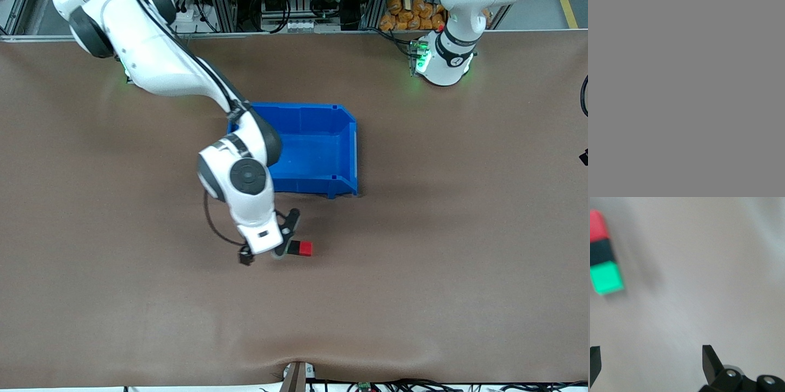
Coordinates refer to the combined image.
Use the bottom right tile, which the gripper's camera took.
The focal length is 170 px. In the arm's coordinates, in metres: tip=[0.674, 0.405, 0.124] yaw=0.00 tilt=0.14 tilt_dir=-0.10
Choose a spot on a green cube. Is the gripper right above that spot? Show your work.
Green cube: pixel (606, 278)
Where the gripper would land: (645, 312)
Error right in the image ~ -0.051 m
Error up in the image ~ 0.061 m
Image right, in the arm's axes = (cos(yaw), sin(yaw)) = (cos(0.00), sin(0.00)) = (1.000, 0.000)
Image up, in the arm's axes = (-sin(yaw), cos(yaw)) = (0.000, 1.000)
Move = error right * image right + error up * image up = -0.051 * (1.000, 0.000) + 0.061 * (0.000, 1.000) = (-0.051, 0.061) m
Target = tip + move = (0.674, 0.405) + (-0.051, 0.061) = (0.623, 0.466) m
Length of the move = sqrt((-0.051)**2 + 0.061**2) = 0.080 m
Lined up (within 0.02 m)? 0.080 >= 0.02, so no
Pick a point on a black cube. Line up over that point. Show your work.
Black cube: pixel (599, 251)
Where the gripper would land: (645, 312)
Error right in the image ~ -0.058 m
Error up in the image ~ 0.095 m
Image right, in the arm's axes = (cos(yaw), sin(yaw)) = (cos(0.00), sin(0.00)) = (1.000, 0.000)
Image up, in the arm's axes = (-sin(yaw), cos(yaw)) = (0.000, 1.000)
Move = error right * image right + error up * image up = -0.058 * (1.000, 0.000) + 0.095 * (0.000, 1.000) = (-0.058, 0.095) m
Target = tip + move = (0.674, 0.405) + (-0.058, 0.095) = (0.616, 0.500) m
Length of the move = sqrt((-0.058)**2 + 0.095**2) = 0.111 m
Lined up before moving (within 0.02 m)? 0.111 >= 0.02, so no
